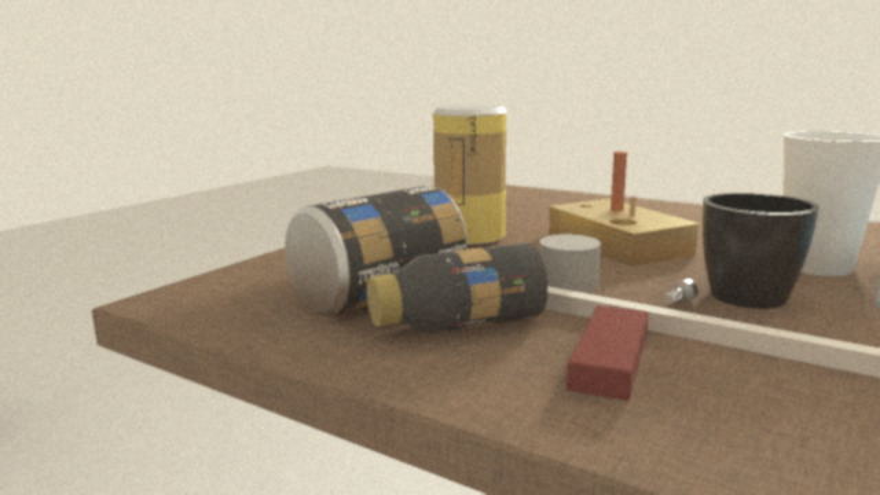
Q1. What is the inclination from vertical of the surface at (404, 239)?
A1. Approx. 20 degrees

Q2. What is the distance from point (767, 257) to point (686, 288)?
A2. Approx. 5.5 cm

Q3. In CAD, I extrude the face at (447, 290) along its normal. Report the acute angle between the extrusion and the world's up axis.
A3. Approx. 68 degrees

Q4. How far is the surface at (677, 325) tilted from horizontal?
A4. Approx. 89 degrees

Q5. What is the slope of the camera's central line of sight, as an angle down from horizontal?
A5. Approx. 16 degrees

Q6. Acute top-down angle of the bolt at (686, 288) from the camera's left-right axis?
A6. Approx. 42 degrees

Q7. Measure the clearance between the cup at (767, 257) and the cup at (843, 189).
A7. Approx. 4.1 cm

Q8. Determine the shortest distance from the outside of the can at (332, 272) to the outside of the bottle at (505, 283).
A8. Approx. 0.8 cm

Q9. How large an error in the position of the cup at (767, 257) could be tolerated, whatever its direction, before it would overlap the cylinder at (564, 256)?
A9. Approx. 7.0 cm

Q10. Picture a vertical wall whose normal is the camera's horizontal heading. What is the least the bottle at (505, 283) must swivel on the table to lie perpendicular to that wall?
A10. Approx. 69 degrees

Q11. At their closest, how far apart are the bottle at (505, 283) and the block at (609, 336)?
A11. Approx. 2.9 cm

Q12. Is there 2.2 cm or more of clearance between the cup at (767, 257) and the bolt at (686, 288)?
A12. No

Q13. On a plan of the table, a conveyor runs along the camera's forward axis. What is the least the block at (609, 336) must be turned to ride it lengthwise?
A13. Approx. 22 degrees

